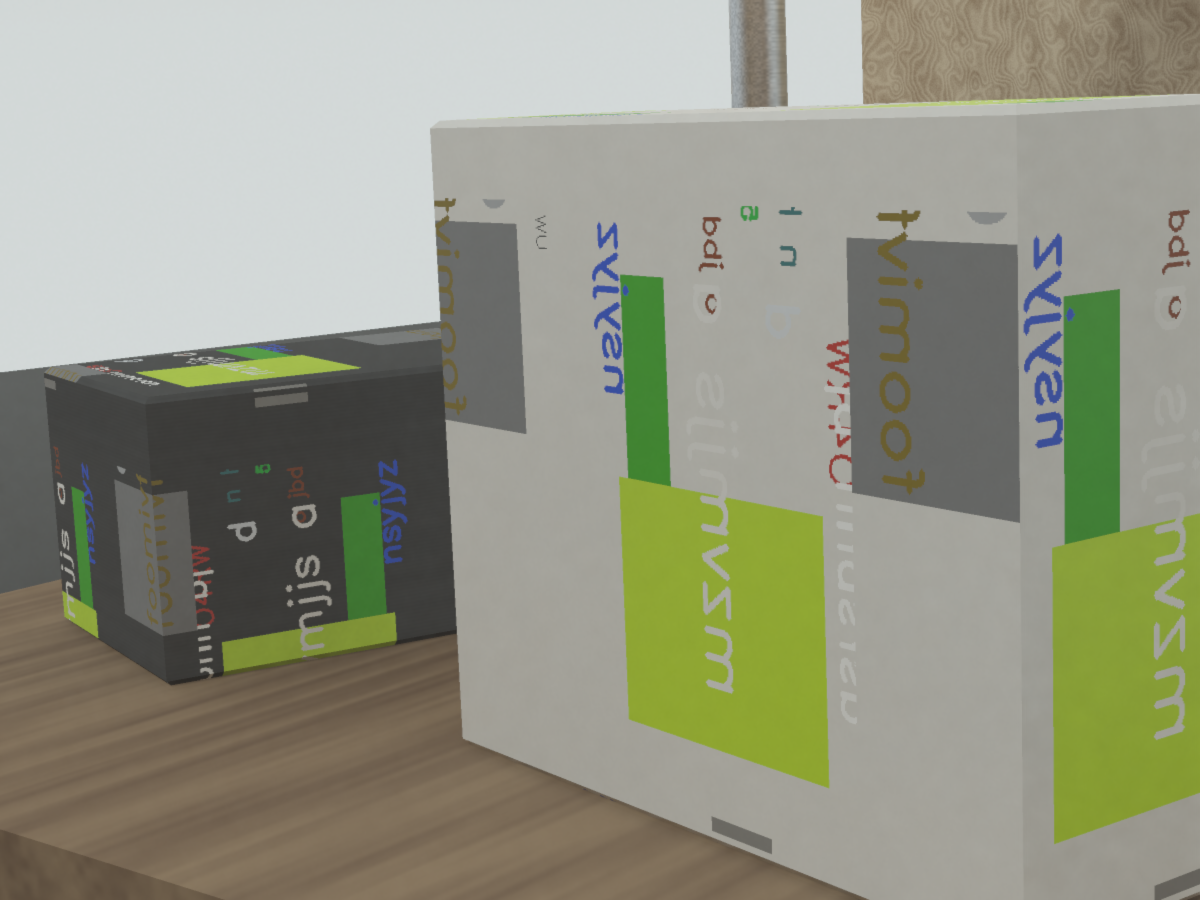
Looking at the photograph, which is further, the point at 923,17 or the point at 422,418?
the point at 923,17

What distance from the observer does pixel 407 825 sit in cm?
21.7

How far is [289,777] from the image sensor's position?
23.4 cm

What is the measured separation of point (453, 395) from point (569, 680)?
35 mm

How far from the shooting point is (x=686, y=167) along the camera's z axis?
197 mm

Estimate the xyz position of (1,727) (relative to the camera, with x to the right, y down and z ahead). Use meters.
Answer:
(-0.073, 0.034, 0.258)

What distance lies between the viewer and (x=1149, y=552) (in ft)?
0.589

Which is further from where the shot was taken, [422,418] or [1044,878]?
[422,418]

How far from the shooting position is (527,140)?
21.7 cm

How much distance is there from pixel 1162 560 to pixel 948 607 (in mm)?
19

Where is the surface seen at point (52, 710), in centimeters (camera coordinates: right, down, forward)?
(-6.8, 3.2, 26.5)

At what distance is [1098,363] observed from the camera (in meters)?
0.173

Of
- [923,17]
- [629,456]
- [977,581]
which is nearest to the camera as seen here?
[977,581]

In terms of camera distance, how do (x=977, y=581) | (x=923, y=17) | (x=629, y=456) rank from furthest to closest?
(x=923, y=17) → (x=629, y=456) → (x=977, y=581)

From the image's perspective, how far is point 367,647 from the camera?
0.287 m

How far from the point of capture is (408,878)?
0.664 ft

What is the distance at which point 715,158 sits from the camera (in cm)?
19.4

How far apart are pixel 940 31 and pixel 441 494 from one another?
659 mm

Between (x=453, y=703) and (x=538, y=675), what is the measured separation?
3.4 centimetres

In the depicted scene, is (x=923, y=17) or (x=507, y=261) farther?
(x=923, y=17)

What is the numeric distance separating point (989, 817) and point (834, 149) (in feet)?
0.189

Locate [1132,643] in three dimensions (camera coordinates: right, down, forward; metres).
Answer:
(0.045, 0.016, 0.179)
